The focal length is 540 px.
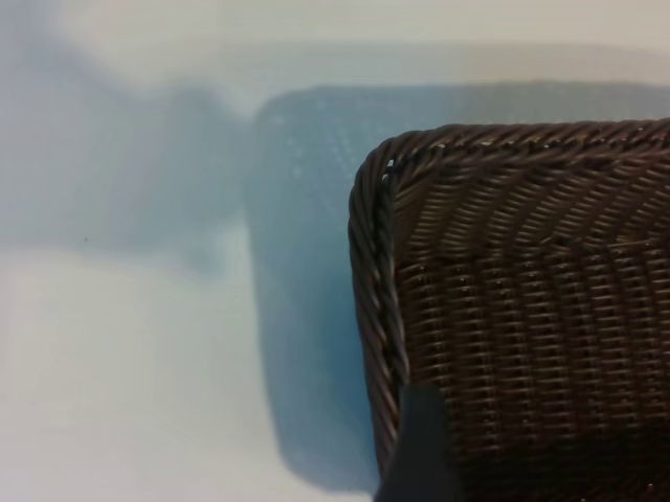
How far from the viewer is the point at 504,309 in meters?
0.322

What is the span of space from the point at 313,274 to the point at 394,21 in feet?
0.600

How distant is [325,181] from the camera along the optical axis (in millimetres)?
328

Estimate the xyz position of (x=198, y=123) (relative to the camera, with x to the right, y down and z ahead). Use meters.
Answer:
(-0.083, -0.066, 0.315)

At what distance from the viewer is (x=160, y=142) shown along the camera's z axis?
0.307 metres

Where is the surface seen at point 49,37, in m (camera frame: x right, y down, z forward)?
(-0.162, -0.112, 0.304)

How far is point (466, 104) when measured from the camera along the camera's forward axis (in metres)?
0.367

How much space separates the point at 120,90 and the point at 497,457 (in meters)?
0.294

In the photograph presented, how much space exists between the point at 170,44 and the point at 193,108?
0.042m

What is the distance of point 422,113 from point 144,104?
17.1cm

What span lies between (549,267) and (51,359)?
11.00 inches

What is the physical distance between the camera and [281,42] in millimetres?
342

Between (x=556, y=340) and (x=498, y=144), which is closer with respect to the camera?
(x=498, y=144)

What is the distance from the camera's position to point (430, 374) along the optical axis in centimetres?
30.5

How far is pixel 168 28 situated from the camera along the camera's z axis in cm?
32.4

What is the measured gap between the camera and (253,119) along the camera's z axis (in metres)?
0.325

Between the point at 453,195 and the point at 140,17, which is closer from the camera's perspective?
the point at 453,195

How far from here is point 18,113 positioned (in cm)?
29.0

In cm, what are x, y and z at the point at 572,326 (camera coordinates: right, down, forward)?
(13.9, 5.4, 32.9)

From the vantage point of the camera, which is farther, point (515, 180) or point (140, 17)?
point (140, 17)

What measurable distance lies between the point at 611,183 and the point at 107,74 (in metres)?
0.282
